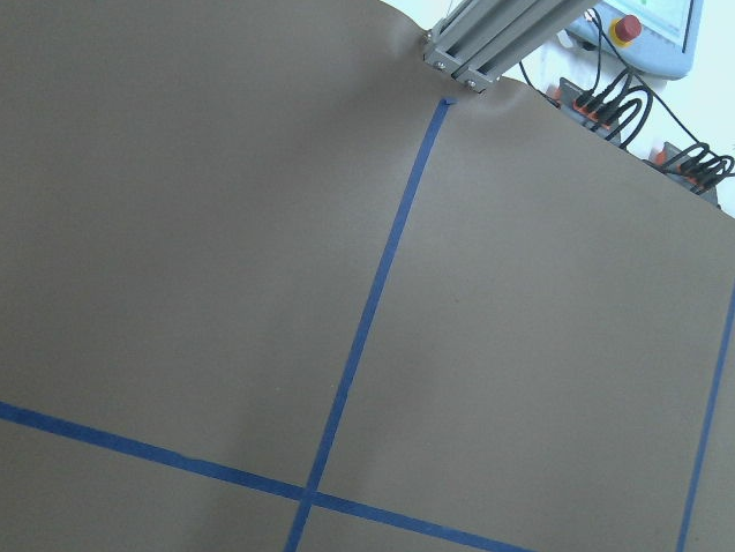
Input: Which is closer to where the photo was taken from, pixel (427, 514) or pixel (14, 431)?
Output: pixel (14, 431)
Input: From the camera's point of view, is pixel (552, 325) or pixel (117, 521) farther away?
Output: pixel (552, 325)
Input: Need depth of pixel (542, 193) from the camera. (Unit: m) Leave out the unit.
Output: 0.49
Input: How far back from the lens is pixel (620, 310), in m? Leave out the unit.
Output: 0.51
Input: Report the depth value at pixel (330, 16). (Unit: m) Leave out the unit.
Output: 0.44
Input: Tell me how far it is between pixel (14, 431) and pixel (427, 514). (Unit: m) Leave out the unit.
Output: 0.30
